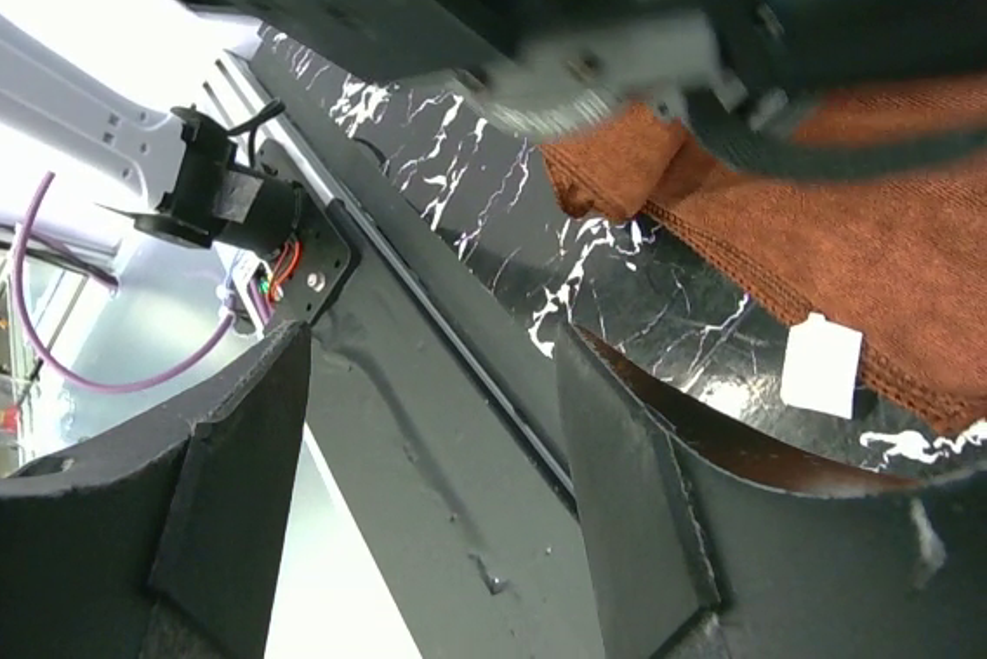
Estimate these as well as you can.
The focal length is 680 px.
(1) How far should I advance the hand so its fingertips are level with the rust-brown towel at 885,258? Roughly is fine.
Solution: About 0.08 metres
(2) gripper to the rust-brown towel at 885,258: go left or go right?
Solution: Right
